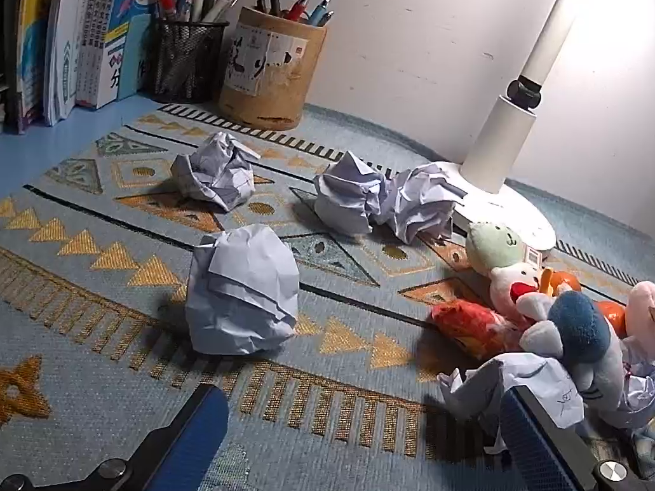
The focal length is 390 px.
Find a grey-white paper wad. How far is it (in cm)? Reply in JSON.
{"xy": [245, 281], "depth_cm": 15.2}
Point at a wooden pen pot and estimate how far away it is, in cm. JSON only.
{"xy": [274, 52], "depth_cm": 32.4}
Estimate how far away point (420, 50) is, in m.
0.391
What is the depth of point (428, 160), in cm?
46.1
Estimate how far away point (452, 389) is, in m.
0.170
